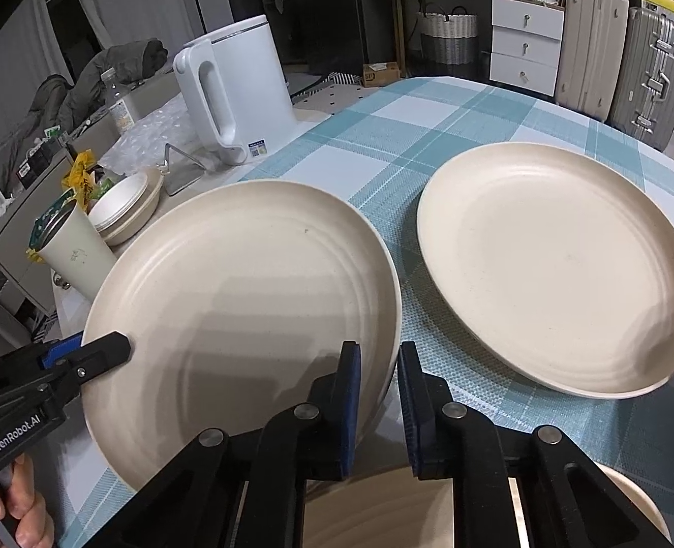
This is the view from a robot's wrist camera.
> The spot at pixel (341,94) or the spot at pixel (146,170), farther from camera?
The spot at pixel (341,94)
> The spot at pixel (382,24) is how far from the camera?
62.2 inches
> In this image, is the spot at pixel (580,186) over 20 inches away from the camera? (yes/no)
No
